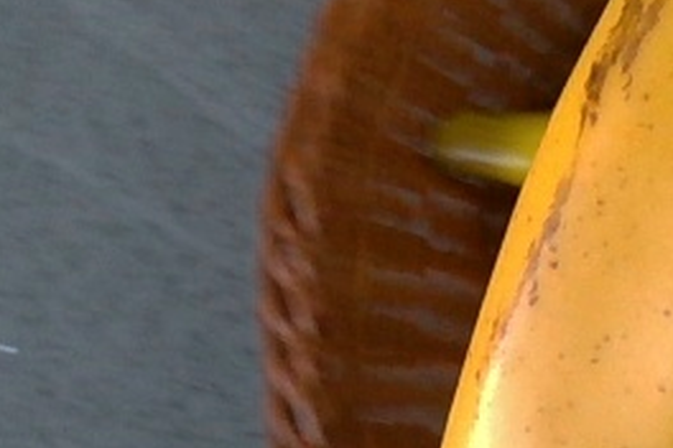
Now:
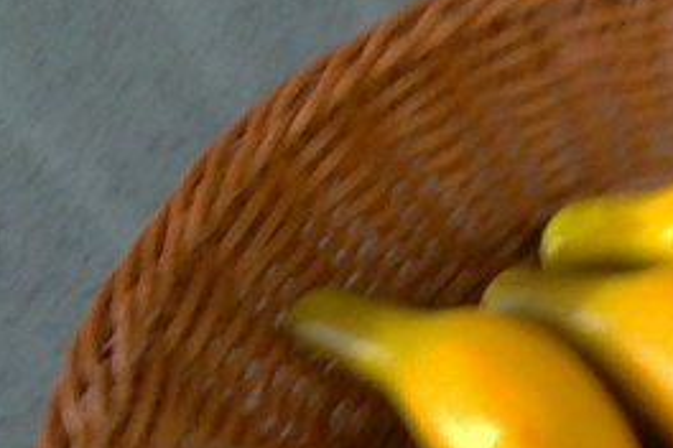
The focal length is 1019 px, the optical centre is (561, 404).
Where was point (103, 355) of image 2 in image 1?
[291, 216]
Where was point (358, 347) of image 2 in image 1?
[500, 162]
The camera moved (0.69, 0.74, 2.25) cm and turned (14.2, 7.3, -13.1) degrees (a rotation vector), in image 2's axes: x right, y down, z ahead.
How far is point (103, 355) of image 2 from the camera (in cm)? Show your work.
In image 1: (291, 216)
Lens distortion: small
Corrected for the turn = (291, 216) rotated by (-14.2, -7.3, 13.1) degrees = (177, 394)
Disparity in x = 177 − 103 = 74 px
Pixels from centre = 177 − 561 = -384 px
Depth = (focal length × move right − pixels from centre × move ahead) ÷ disparity = (1019 × 0.69 − (-384) × 2.25) ÷ 74 = (703.11 − (-864)) ÷ 74 = 1567.11 ÷ 74 = 21.2 cm
